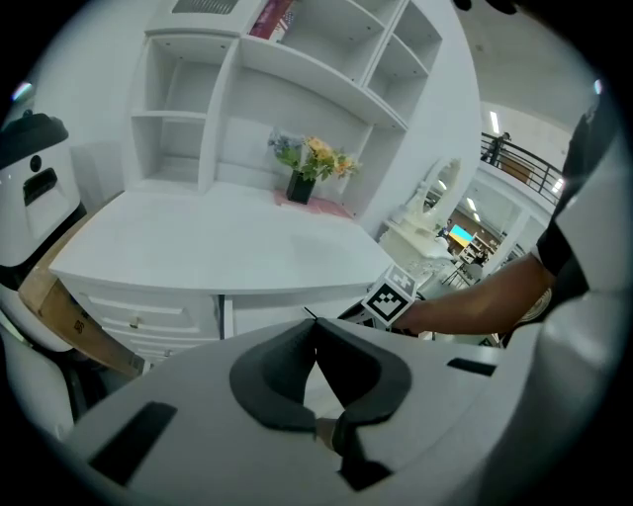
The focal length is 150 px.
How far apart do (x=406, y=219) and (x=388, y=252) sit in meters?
0.326

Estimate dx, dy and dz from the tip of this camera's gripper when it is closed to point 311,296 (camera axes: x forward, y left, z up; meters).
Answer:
(0.340, 0.022, -0.095)

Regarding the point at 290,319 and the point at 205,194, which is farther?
the point at 205,194

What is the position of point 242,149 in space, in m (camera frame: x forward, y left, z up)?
(0.560, 0.326, 0.449)

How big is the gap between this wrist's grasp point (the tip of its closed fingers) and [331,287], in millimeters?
234

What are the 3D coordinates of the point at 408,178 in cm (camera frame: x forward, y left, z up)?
(99.7, -73.6, 56.0)

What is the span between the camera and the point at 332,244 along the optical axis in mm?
491

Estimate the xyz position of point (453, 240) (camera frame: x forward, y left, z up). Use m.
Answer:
(4.158, -4.871, 0.307)

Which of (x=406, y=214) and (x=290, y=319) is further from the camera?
(x=406, y=214)

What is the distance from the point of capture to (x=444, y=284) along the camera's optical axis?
8.907ft

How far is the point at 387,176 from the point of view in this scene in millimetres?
633

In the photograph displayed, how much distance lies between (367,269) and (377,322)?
215mm

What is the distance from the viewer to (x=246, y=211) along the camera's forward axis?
0.453 meters

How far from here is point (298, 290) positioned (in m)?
0.297

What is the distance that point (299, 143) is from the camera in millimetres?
565

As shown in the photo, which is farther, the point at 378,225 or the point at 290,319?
the point at 378,225

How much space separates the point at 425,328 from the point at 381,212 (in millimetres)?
1070

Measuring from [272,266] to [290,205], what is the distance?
1.202 feet

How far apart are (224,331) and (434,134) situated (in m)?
1.595

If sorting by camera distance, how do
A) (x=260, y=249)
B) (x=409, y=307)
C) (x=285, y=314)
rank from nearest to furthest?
(x=409, y=307) < (x=260, y=249) < (x=285, y=314)

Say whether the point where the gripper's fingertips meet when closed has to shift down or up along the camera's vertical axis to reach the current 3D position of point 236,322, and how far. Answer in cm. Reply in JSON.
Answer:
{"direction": "down", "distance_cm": 11.6}

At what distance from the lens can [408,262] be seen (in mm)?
1007

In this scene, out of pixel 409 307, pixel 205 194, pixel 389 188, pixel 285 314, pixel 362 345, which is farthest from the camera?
pixel 389 188

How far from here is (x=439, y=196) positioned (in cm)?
133.3

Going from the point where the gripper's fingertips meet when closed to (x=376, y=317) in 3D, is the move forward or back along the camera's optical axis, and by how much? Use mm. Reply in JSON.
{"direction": "forward", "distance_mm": 147}

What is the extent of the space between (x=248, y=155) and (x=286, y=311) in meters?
0.674

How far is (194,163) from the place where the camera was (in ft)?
1.663
